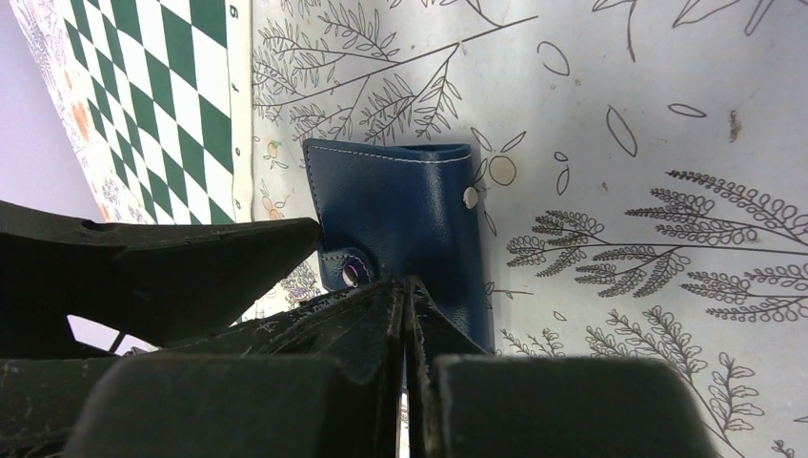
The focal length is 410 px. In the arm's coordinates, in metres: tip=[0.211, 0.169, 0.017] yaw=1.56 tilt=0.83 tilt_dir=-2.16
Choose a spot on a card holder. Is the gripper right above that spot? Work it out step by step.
Card holder: pixel (399, 223)
Going straight down, the gripper lands at: (405, 284)
Gap right in the picture ≈ -0.003 m
Gap up in the picture ≈ 0.023 m
Picture right, in the arm's axes = (cos(yaw), sin(yaw)) = (cos(1.56), sin(1.56)) = (0.011, 1.000)
Picture up, in the arm's axes = (-sin(yaw), cos(yaw)) = (-1.000, 0.011)
Move = gap right * picture right + gap up * picture up = -0.003 * (0.011, 1.000) + 0.023 * (-1.000, 0.011) = (-0.023, -0.003) m
Target = tip + move = (0.211, 0.169) + (-0.023, -0.003) = (0.188, 0.166) m
Length of the move = sqrt((-0.023)^2 + (-0.003)^2) = 0.023 m
Lined up (within 0.02 m)? 0.023 >= 0.02, so no
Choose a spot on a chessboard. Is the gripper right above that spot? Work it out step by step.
Chessboard: pixel (161, 52)
Going straight down, the gripper lands at: (405, 284)
Gap right in the picture ≈ -0.217 m
Gap up in the picture ≈ 0.074 m
Picture right, in the arm's axes = (cos(yaw), sin(yaw)) = (cos(1.56), sin(1.56)) = (0.011, 1.000)
Picture up, in the arm's axes = (-sin(yaw), cos(yaw)) = (-1.000, 0.011)
Move = gap right * picture right + gap up * picture up = -0.217 * (0.011, 1.000) + 0.074 * (-1.000, 0.011) = (-0.076, -0.216) m
Target = tip + move = (0.211, 0.169) + (-0.076, -0.216) = (0.135, -0.047) m
Length of the move = sqrt((-0.076)^2 + (-0.216)^2) = 0.229 m
Lined up (within 0.02 m)? 0.229 >= 0.02, so no
